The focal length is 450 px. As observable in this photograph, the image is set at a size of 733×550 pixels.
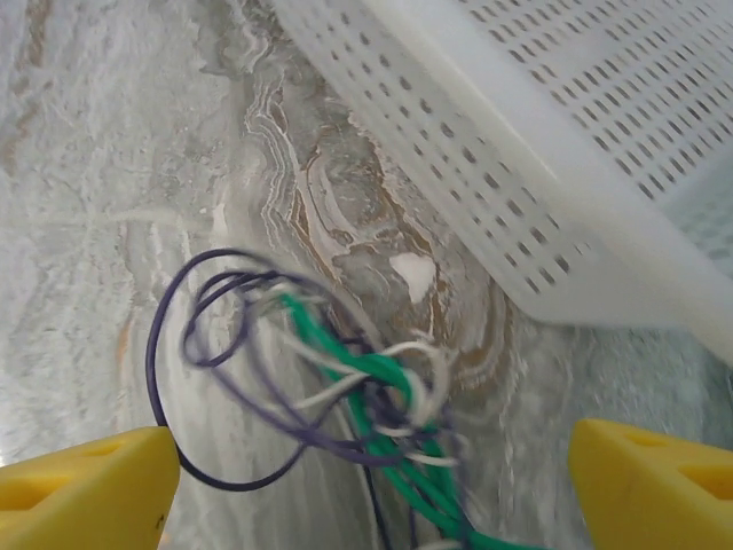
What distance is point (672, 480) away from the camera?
65mm

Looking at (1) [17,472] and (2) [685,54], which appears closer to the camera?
(1) [17,472]

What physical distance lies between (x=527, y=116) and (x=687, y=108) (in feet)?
0.73

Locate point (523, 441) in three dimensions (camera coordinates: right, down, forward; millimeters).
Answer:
(59, 63, 168)

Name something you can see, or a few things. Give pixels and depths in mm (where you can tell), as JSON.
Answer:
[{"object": "table", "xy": [103, 138], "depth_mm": 183}, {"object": "basket", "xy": [550, 172], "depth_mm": 86}, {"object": "cables", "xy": [367, 390]}]

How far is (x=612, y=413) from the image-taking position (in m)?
0.18

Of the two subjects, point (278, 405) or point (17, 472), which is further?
point (278, 405)

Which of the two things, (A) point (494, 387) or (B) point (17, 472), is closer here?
(B) point (17, 472)

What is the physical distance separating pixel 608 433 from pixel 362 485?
0.10 meters

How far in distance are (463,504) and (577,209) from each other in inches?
4.62

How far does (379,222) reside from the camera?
191 mm

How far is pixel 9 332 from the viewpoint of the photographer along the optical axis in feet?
0.49

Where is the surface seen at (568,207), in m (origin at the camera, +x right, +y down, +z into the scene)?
(0.039, -0.013, 0.087)

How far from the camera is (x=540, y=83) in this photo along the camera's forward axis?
22.8 cm

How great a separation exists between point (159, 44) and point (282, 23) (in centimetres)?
5.8

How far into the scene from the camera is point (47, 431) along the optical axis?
142mm

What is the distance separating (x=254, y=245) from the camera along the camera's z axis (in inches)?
6.99

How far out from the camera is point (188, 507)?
142 mm
